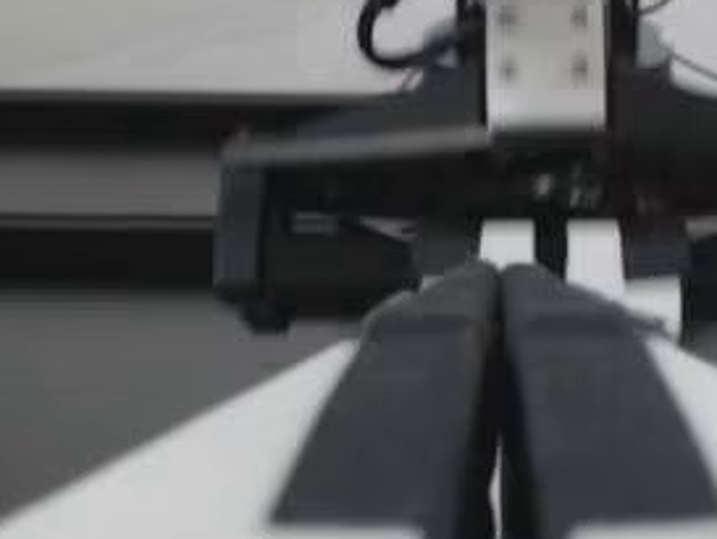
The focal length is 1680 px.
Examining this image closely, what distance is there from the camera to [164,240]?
31.14 inches

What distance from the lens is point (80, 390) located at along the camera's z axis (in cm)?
69.3

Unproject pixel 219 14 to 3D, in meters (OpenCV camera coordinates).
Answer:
(-0.081, -0.150, 0.991)

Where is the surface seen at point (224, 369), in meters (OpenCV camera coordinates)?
(-0.055, 0.041, 0.702)

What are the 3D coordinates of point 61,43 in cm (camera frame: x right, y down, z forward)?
(-17.2, -13.2, 99.6)

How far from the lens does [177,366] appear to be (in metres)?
0.706

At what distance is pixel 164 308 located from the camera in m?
0.752

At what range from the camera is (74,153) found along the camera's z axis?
0.914 meters

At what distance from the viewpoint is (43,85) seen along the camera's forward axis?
3.294 feet

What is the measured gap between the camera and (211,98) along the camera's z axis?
3.070ft

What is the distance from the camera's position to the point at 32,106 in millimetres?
943

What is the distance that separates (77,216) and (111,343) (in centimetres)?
10.0

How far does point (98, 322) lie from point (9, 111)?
0.242 m

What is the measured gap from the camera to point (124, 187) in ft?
2.855
